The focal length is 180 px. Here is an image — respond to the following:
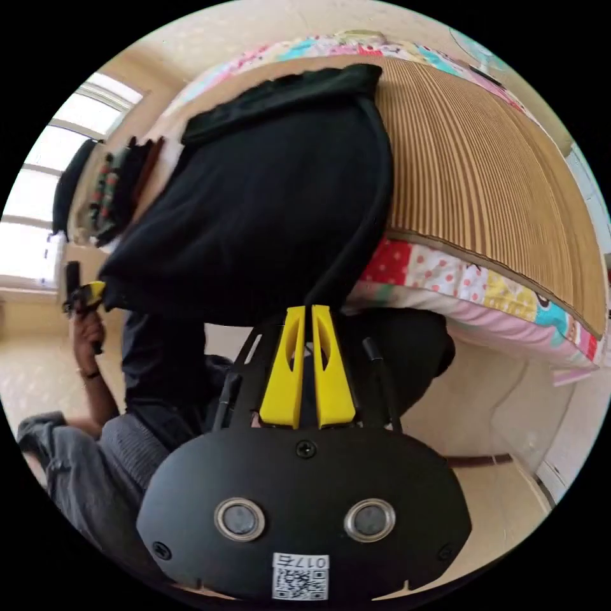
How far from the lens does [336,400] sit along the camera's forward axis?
6.4 cm

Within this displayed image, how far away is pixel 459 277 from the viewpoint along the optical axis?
0.550 ft

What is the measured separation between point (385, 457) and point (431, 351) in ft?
0.673

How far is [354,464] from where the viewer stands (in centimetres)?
3.9

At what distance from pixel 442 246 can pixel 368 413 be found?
0.700 ft

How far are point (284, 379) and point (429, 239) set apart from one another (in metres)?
0.218

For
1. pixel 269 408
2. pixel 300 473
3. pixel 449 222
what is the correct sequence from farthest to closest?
pixel 449 222 → pixel 269 408 → pixel 300 473

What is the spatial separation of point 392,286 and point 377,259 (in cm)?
3.7

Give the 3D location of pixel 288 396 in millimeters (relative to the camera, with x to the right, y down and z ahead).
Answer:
(-7, 33, 66)

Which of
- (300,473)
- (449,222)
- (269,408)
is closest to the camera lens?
(300,473)

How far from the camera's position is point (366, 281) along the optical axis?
0.213m

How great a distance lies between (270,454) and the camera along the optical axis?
0.042 meters

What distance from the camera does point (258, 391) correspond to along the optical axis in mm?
68

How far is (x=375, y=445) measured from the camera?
0.043 m

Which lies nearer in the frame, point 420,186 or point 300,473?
point 300,473

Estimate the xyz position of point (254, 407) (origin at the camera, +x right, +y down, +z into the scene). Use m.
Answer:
(-0.019, 0.036, 0.062)

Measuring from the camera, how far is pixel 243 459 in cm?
4.0

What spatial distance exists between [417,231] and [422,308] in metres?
0.096

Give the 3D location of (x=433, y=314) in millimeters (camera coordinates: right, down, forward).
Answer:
(169, 1, 202)

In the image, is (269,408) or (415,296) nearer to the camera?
(269,408)

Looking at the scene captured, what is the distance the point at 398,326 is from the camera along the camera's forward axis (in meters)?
0.208

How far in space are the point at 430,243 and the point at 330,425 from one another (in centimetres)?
21.8

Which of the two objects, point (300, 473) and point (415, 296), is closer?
point (300, 473)
